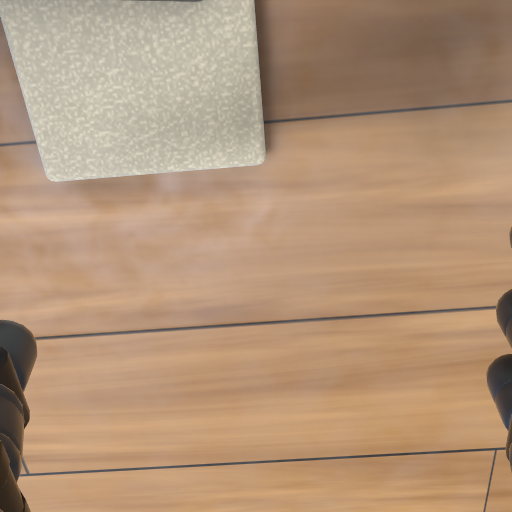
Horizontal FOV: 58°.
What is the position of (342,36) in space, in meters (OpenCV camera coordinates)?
(0.044, -0.111, 0.234)

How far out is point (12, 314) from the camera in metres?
0.307

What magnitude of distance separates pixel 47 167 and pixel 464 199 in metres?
0.235

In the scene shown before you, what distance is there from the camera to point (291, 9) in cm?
22.9

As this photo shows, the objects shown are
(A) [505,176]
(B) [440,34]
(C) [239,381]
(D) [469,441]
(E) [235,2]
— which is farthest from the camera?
(D) [469,441]

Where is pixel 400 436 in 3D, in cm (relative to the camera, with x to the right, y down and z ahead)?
(11.0, 13.7, 35.2)

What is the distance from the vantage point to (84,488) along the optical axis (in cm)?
37.9

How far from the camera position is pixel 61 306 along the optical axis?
304 mm

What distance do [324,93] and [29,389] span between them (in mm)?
285

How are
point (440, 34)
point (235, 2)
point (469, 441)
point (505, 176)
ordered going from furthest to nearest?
point (469, 441) > point (505, 176) > point (440, 34) > point (235, 2)

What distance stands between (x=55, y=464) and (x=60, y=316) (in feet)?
0.466

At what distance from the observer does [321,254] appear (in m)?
0.287

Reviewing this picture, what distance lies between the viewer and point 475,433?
35.0 cm

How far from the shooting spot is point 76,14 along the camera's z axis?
21.5 centimetres

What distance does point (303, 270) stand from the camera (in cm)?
29.2

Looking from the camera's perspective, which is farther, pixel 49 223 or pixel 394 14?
pixel 49 223

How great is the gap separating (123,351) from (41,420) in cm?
9.5

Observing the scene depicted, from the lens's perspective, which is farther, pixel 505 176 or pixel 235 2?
pixel 505 176

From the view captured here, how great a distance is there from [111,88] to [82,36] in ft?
0.084

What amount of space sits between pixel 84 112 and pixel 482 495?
410 mm

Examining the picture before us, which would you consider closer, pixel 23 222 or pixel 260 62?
pixel 260 62

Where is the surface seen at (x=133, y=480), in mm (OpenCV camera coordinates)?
(-99, 182, 375)

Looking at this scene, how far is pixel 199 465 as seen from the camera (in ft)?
1.204
